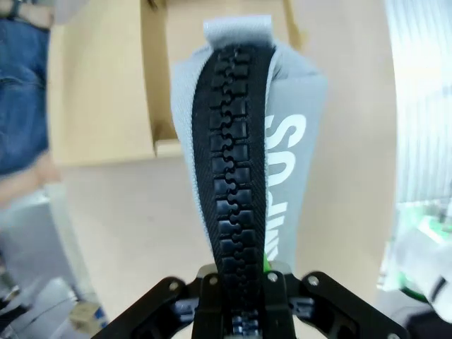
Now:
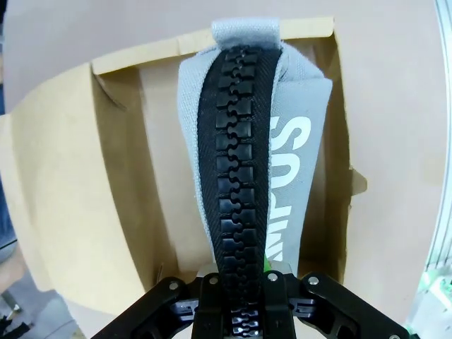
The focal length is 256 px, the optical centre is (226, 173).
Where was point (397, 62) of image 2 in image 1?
out of view
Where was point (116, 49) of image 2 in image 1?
out of view
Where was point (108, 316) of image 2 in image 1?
[108, 215]
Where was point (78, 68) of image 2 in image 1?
out of view
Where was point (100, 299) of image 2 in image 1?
[110, 152]
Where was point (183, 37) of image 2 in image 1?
out of view
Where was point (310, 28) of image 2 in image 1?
out of view
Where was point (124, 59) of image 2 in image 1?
out of view
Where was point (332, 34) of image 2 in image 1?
out of view
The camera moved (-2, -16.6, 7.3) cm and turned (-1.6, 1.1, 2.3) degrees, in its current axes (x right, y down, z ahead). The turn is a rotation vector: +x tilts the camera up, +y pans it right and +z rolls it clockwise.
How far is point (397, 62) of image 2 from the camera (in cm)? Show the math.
Same point in image 1: out of view, so can't triangulate
Depth by eye ~ 21.1 cm
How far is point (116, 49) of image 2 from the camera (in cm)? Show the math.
Same point in image 1: out of view, so can't triangulate
Depth by eye ~ 24.3 cm
